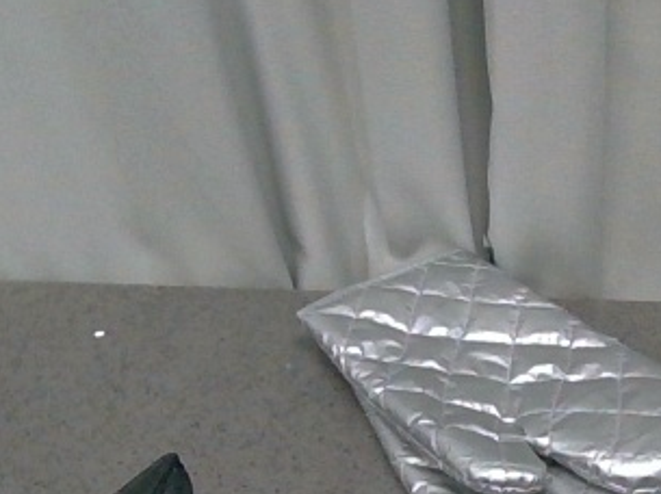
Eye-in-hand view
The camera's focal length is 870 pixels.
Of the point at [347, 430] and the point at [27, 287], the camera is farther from the point at [27, 287].
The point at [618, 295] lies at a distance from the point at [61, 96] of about 44.0 centimetres.
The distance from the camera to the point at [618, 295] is 66.6 centimetres.
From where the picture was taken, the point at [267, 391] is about 59.0 centimetres away.
